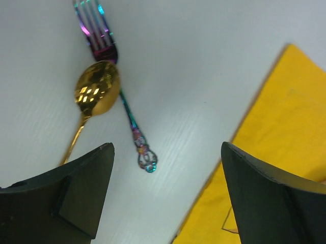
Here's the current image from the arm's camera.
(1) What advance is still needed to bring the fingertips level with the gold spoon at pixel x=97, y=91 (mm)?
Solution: roughly 65 mm
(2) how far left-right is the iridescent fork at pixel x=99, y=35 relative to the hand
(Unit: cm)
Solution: 7.0 cm to the left
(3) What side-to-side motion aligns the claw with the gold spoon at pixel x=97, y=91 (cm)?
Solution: 6.8 cm to the left
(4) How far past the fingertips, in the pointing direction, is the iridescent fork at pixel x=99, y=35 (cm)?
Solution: roughly 11.7 cm
